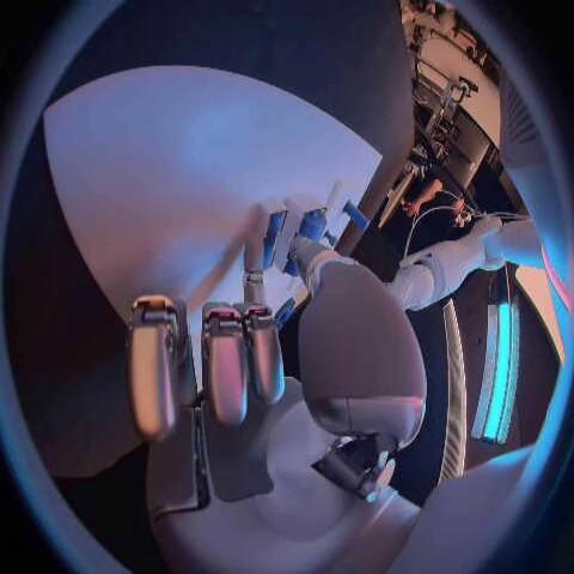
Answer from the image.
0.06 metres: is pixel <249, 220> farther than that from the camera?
Yes.
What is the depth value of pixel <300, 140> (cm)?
9.8 centimetres from the camera.
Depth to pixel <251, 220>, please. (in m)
Somewhere near 0.120 metres.
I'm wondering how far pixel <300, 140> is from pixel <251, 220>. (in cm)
It comes to 6.2 centimetres.
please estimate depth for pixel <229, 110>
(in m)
About 0.057 metres from the camera.
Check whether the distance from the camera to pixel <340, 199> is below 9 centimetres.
No.
